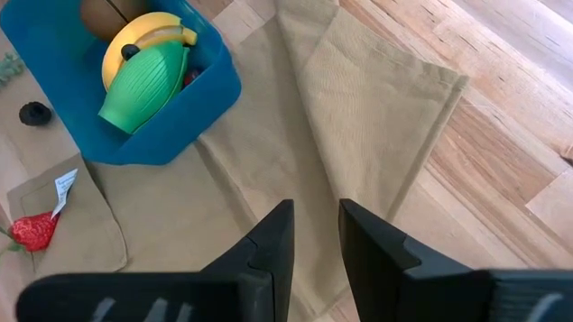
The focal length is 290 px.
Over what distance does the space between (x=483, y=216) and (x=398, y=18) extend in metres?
0.181

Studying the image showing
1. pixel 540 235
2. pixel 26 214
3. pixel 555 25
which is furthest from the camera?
pixel 26 214

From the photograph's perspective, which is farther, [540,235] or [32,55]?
[32,55]

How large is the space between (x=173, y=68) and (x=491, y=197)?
0.273m

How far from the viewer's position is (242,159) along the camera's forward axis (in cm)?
25.6

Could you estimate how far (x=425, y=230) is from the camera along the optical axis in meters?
0.222

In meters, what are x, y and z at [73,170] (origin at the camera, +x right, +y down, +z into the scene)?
(-0.202, 0.009, 0.279)

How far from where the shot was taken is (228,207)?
0.822ft

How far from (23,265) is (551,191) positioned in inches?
17.80

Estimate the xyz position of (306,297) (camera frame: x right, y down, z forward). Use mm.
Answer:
(16, 108, 230)

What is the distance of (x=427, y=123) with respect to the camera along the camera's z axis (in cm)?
23.4

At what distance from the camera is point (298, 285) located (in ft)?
0.757

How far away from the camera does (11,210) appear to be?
0.285 m

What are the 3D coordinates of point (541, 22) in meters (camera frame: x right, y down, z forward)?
(0.211, -0.115, 0.236)

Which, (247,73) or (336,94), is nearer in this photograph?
(336,94)

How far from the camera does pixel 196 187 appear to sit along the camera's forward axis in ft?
0.846

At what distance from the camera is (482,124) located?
0.751 ft

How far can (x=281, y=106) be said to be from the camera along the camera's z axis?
0.259 m

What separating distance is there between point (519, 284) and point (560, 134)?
10.27 inches

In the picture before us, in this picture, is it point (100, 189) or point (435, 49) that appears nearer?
point (435, 49)

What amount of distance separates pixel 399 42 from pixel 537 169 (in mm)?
147

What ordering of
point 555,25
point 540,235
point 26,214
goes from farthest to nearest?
point 26,214, point 555,25, point 540,235

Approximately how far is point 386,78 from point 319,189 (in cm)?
11.0
